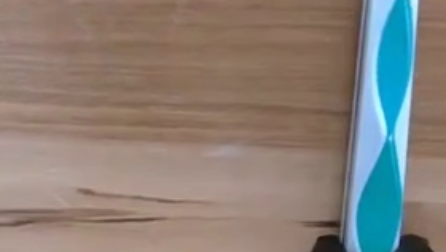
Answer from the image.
Input: how far away is the surface at [196, 206] from the striped straw at [379, 166]
Output: 3.5 cm.
Input: The surface at [217, 31] is how far from the surface at [168, 144]?
Output: 2.2 cm.
Input: Based on this photo, what's the distance between the surface at [58, 212] and the surface at [182, 147]?
Output: 2.9 cm.
Input: So how far away from us is the striped straw at [379, 166] in this picture?
Output: 8.6 cm.
Input: Work out how far the surface at [293, 103] is from the camera's viewpoint.
Output: 8.6 cm.
Input: Estimate depth: the surface at [196, 206].
Output: 9.8 cm.
Input: how far away is the surface at [319, 227] from the camera in this shot
Output: 9.6 cm.
Input: Any idea how far the surface at [293, 103] is from the surface at [319, 227]?
Output: 2.6 cm.
